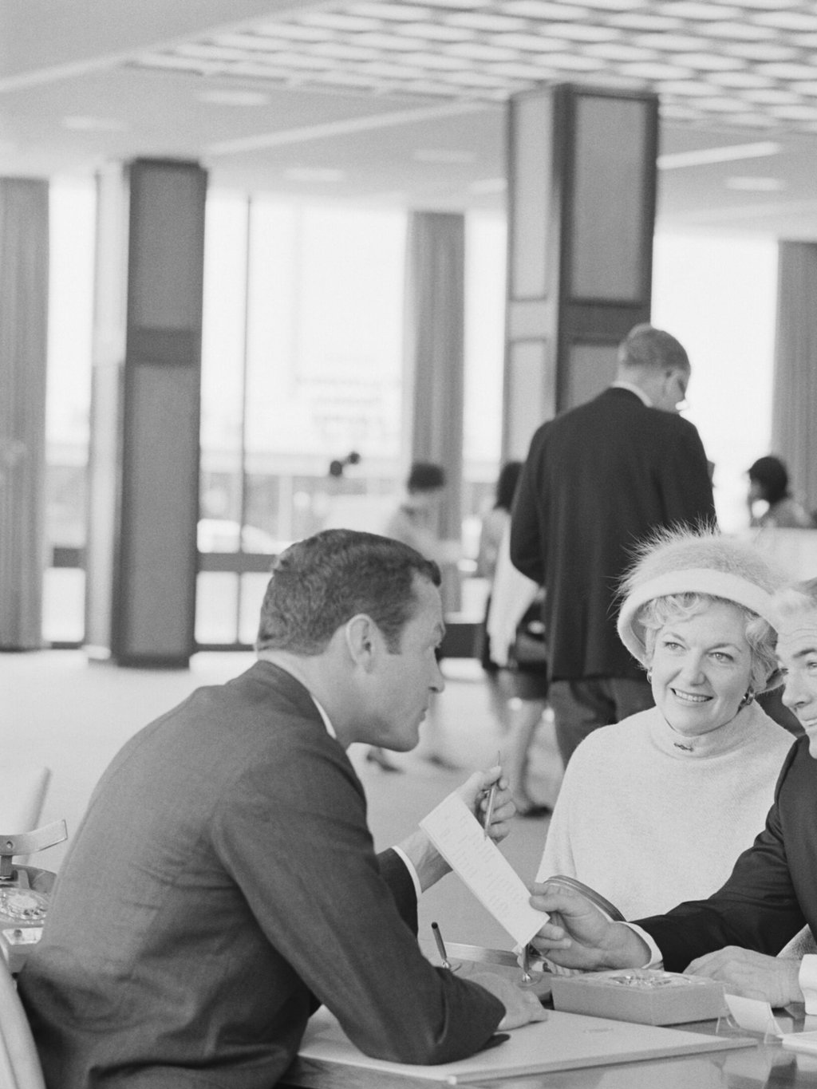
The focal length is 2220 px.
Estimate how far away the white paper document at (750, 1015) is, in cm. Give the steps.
Edges: (725, 993), (782, 1034)
Physical size: about 8.6 cm
Size in pixels = sqrt((782 - 725)^2 + (1034 - 993)^2) = 70 px
Distance from the camera = focal length * physical size / size in pixels = 2220 * 8.6 / 70 = 272.7 cm
